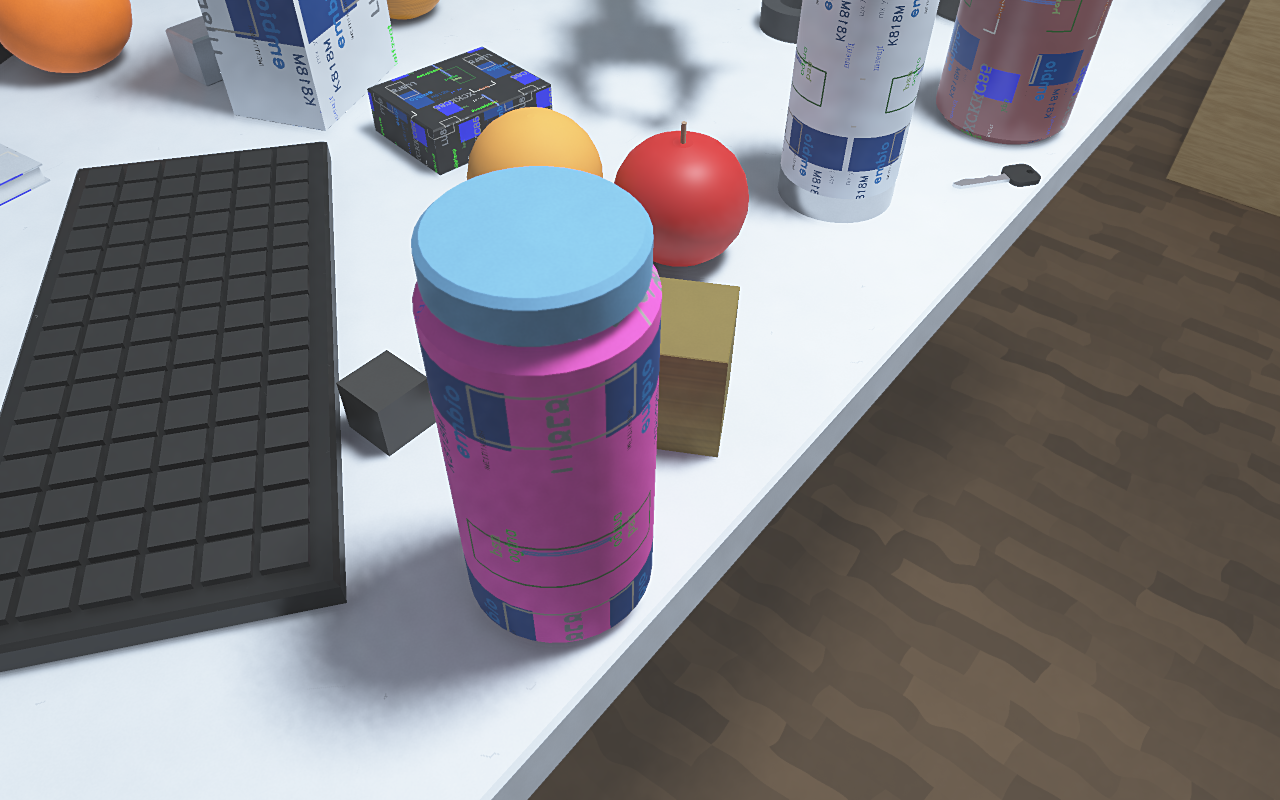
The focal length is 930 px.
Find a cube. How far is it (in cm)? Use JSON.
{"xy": [387, 402], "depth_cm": 36.0}
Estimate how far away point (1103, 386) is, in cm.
158.8
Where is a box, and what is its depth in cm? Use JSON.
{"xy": [452, 105], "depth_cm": 52.0}
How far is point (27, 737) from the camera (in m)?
0.291
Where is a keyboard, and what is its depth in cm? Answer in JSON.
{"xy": [176, 409], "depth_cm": 36.8}
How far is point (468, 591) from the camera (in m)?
0.330
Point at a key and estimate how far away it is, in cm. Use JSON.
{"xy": [1008, 174], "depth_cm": 52.3}
